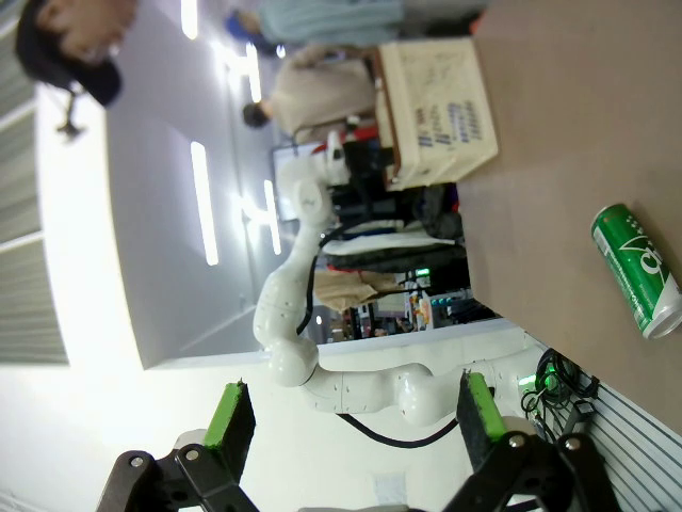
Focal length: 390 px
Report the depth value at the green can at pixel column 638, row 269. Depth: 273 mm.
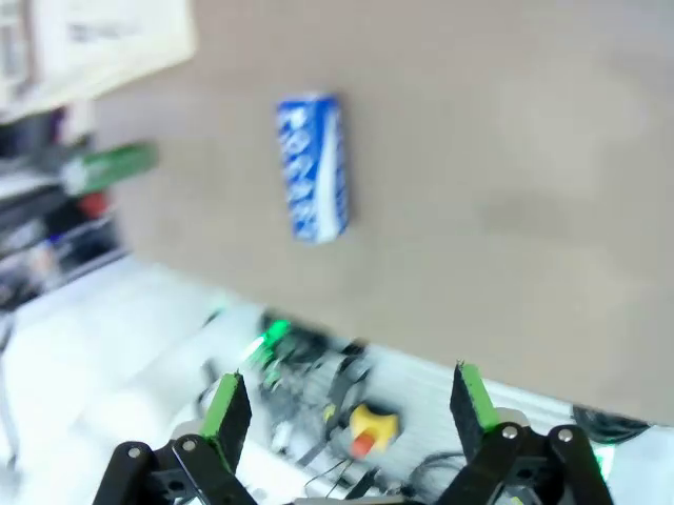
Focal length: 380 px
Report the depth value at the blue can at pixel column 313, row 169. Depth: 343 mm.
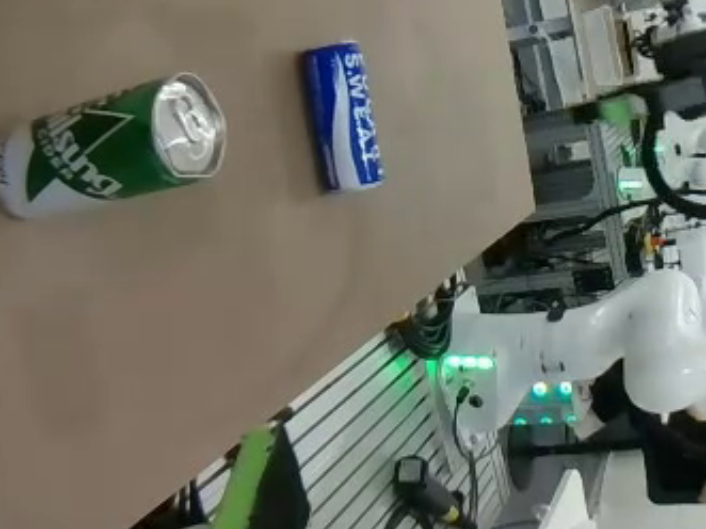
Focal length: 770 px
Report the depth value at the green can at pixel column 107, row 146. Depth: 347 mm.
